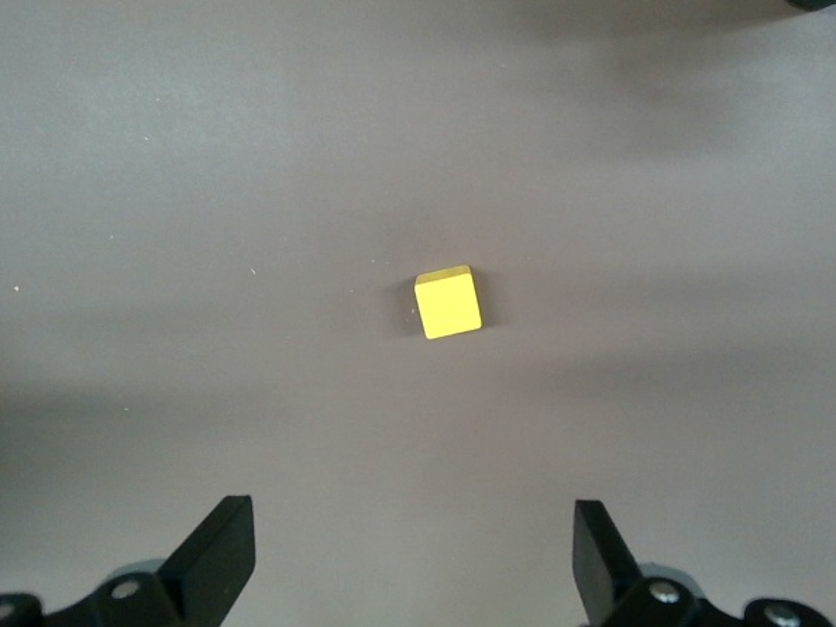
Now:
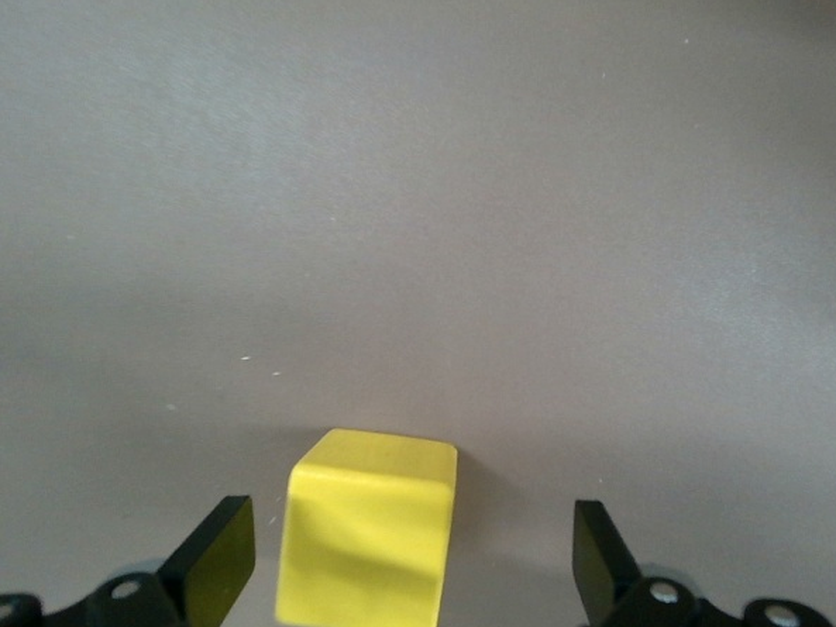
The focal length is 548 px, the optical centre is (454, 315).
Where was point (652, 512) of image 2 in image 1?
[553, 262]
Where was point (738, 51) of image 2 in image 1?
[524, 62]
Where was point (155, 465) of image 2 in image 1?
[355, 315]
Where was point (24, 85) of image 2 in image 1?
[244, 185]
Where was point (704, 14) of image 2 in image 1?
[505, 52]
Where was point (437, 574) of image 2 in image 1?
[475, 303]
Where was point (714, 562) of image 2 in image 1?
[584, 273]
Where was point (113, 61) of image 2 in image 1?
[274, 162]
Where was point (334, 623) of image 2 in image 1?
[447, 331]
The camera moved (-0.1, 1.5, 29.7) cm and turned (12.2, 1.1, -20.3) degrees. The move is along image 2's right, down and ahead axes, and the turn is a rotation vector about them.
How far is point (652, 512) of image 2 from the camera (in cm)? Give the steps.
In image 1: (553, 262)
Lens distortion: small
Corrected for the turn = (553, 262) rotated by (-12.2, -1.1, 20.3) degrees = (535, 413)
Shift in x = 535 - 652 = -117 px
Pixels from centre = 535 - 454 = 81 px
Depth = (focal length · move right - pixels from centre · move ahead) / shift = (548 · (-0.1) - 81 · 29.7) / (-117) = (-54.8 - 2405.7) / (-117) = -2460.5 / (-117) = 21.0 cm
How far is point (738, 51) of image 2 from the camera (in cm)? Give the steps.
In image 1: (524, 62)
Lens distortion: small
Corrected for the turn = (524, 62) rotated by (-12.2, -1.1, 20.3) degrees = (567, 226)
Shift in y = 226 - 51 = 175 px
Pixels from centre = 226 - 315 = -89 px
Depth = (focal length · move down - pixels from centre · move ahead) / shift = (548 · 1.5 - (-89) · 29.7) / 175 = (822 - (-2643.3)) / 175 = 3465.3 / 175 = 19.8 cm
